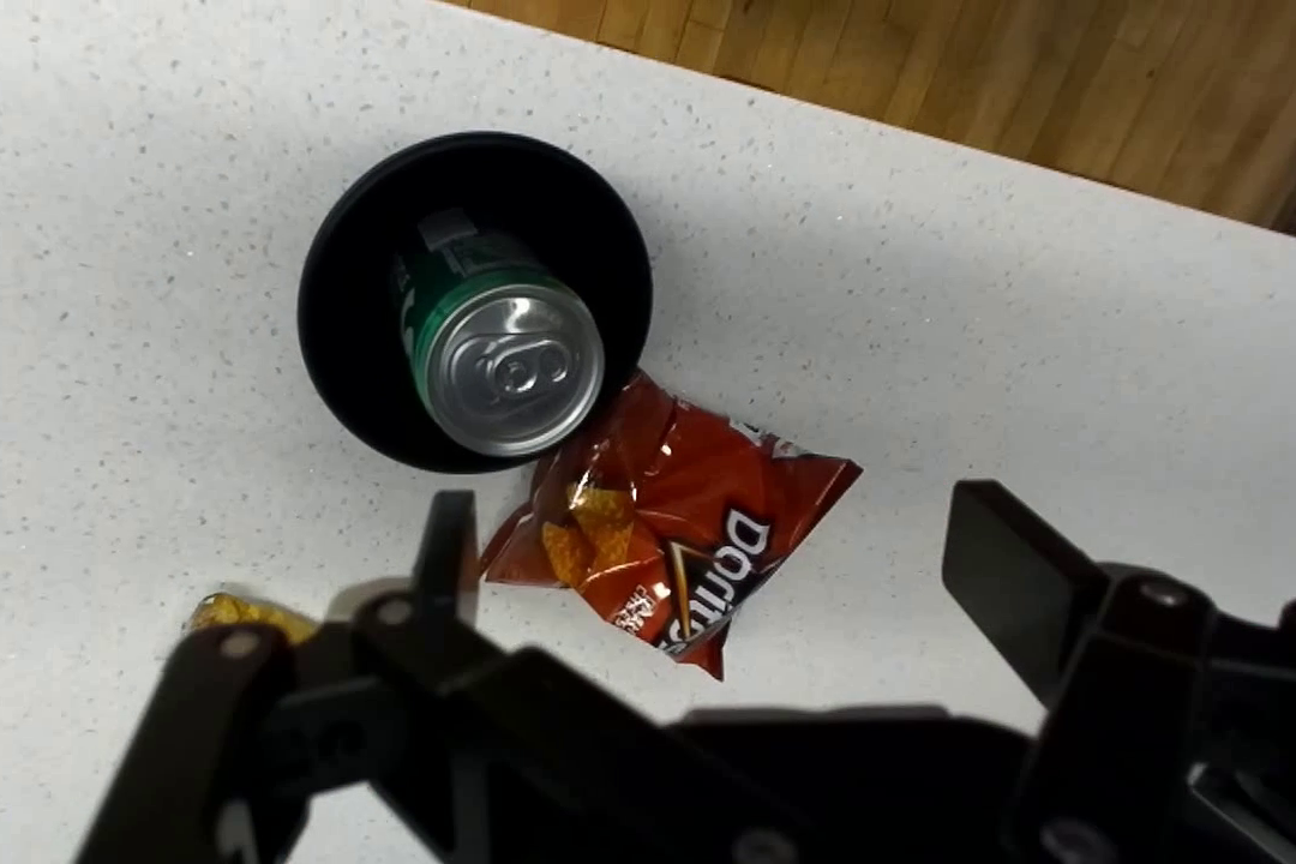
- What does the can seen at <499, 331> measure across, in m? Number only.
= 0.052
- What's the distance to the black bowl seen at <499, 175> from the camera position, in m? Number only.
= 0.292
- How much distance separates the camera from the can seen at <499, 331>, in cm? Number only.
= 25.0
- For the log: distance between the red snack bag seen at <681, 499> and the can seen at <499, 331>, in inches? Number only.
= 6.3
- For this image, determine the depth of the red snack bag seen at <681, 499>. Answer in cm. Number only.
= 38.0
